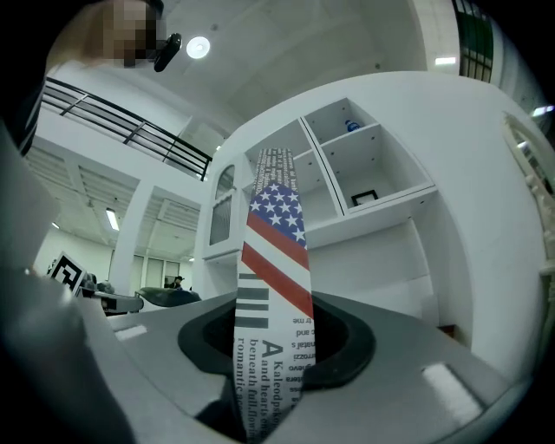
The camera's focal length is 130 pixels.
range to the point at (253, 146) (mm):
774
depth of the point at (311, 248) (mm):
637
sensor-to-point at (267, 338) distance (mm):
60
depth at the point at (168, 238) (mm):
3534
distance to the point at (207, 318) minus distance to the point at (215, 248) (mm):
-559
